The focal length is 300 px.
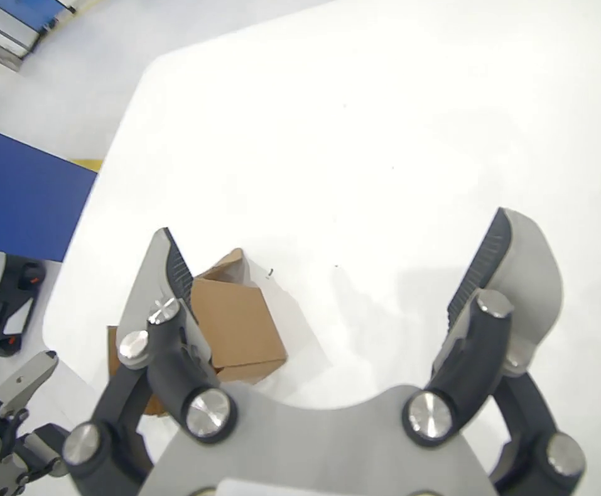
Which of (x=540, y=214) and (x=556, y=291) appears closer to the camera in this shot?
(x=556, y=291)

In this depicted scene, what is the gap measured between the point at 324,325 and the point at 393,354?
65mm

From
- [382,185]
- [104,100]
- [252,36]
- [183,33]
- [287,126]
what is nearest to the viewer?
[382,185]

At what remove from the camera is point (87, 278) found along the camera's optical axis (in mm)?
518

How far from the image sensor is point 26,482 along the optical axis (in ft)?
0.870

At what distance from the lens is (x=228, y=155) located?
412 mm

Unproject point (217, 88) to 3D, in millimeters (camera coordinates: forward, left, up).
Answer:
(467, 131, 258)

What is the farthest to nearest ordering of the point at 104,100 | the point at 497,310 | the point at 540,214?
the point at 104,100, the point at 540,214, the point at 497,310

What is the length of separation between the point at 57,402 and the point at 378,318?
2.210 metres

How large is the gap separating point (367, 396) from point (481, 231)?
160 mm

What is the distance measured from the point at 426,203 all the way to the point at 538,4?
0.738ft

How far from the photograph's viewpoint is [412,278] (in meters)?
0.253

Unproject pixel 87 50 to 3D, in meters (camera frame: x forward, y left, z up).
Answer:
(3.197, 2.444, 2.238)

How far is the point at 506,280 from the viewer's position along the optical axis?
7.7 centimetres

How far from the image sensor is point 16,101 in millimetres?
4136

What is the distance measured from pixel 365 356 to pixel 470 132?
0.216m

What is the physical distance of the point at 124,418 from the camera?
3.10 inches

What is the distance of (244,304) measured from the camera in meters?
0.293

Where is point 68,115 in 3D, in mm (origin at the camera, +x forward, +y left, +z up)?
(2856, 2285, 1294)

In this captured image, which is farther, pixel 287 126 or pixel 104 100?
pixel 104 100

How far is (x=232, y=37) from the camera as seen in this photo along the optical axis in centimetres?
48.4

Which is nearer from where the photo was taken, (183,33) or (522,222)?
(522,222)

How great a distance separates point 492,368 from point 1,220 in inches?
59.91
